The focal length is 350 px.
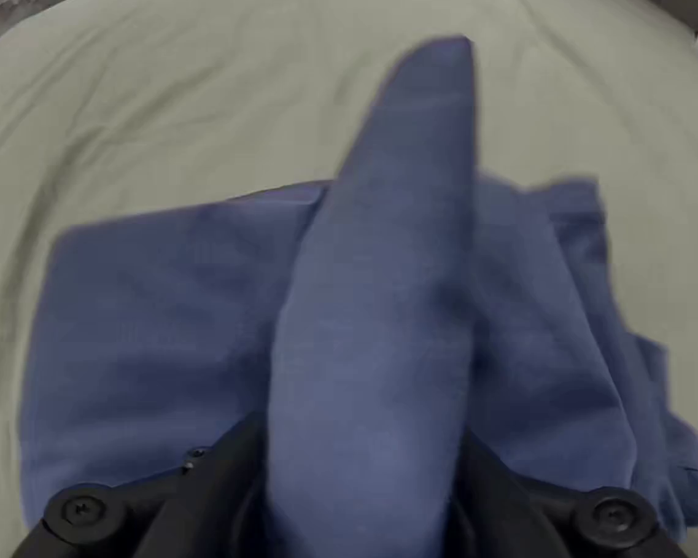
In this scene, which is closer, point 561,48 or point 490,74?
point 490,74

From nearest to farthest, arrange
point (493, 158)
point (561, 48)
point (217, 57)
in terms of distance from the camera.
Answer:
1. point (493, 158)
2. point (217, 57)
3. point (561, 48)

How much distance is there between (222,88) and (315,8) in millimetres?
150

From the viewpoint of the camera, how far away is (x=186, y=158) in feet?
0.522

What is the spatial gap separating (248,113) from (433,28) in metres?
0.191

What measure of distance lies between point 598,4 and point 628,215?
23.33 inches

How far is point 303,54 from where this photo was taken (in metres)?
0.208

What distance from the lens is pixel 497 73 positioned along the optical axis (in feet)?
0.696

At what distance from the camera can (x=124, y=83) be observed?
192 mm

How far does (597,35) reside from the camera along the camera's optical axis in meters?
0.296

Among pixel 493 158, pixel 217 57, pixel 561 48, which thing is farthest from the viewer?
pixel 561 48

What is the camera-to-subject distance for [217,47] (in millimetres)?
211

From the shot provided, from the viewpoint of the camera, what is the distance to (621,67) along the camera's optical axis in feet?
0.837

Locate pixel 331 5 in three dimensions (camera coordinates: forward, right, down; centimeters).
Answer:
(25.6, -1.8, -25.2)

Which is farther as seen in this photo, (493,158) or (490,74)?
(490,74)

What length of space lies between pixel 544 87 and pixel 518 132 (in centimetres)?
7.8

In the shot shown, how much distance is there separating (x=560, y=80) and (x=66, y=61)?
45.3 centimetres

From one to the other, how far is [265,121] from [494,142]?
130 mm

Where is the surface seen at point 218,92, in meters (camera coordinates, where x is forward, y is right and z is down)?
(0.183, -0.081, -0.112)

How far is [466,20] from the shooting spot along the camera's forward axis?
25.9 cm

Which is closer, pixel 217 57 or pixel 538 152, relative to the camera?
pixel 538 152

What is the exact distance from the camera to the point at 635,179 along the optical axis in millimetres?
172

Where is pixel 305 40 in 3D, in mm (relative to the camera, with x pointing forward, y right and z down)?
(217, -34, -176)
